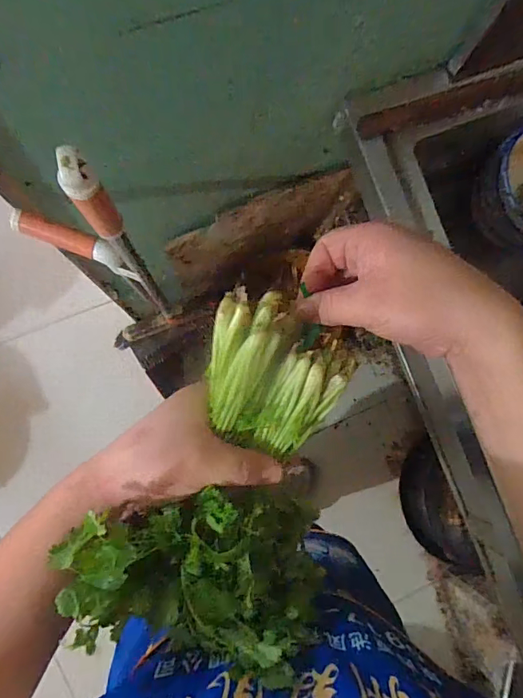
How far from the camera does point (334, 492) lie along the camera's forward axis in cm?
130.1

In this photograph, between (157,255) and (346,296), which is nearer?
(346,296)

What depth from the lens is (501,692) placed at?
104.9 cm

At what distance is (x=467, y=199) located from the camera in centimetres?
88.2

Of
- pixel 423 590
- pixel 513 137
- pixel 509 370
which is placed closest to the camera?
pixel 509 370

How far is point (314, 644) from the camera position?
302 mm

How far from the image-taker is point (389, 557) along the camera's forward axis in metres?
1.305

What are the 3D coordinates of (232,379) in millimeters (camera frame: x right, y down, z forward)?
(-18, 21, 291)

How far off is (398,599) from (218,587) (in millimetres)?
1257

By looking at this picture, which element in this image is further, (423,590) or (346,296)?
(423,590)

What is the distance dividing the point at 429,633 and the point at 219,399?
4.558ft

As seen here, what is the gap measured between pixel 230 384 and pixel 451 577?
131.7 centimetres

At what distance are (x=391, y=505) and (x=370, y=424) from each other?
25.9 centimetres

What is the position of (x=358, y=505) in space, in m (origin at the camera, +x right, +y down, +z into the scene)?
(0.298, 0.484, 1.325)

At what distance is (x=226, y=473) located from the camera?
0.285m

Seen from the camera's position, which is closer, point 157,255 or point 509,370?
point 509,370

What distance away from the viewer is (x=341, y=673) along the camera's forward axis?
26.8cm

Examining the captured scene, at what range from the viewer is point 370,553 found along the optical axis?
1.311m

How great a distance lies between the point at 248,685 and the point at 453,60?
73.7cm

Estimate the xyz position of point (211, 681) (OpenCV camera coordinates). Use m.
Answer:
(-0.032, 0.214, 0.269)

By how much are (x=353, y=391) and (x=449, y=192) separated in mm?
640

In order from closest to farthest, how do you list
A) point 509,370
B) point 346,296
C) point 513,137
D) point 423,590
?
point 509,370 → point 346,296 → point 513,137 → point 423,590

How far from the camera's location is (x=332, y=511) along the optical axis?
1.330 m
